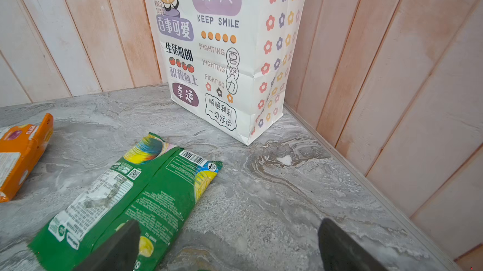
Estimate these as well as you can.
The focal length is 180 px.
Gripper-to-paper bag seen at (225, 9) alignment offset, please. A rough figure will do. 0 inches to the left, 4 inches up
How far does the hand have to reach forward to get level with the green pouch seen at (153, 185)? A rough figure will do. 4 inches
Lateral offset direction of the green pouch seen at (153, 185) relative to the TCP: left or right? Left
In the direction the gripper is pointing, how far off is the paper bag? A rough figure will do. 7 inches
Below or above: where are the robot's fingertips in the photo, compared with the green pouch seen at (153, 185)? Below
